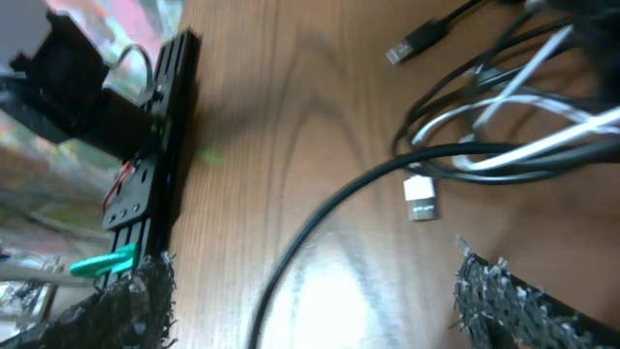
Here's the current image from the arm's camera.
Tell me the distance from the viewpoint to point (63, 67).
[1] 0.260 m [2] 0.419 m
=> [1] 0.260 m
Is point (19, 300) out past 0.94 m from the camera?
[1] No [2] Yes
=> [2] Yes
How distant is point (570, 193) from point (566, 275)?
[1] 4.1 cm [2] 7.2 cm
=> [1] 4.1 cm
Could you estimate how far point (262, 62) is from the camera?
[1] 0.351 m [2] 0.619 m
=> [1] 0.351 m
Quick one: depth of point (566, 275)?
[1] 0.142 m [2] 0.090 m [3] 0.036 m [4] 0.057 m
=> [1] 0.142 m
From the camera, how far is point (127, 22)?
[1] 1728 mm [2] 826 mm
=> [2] 826 mm
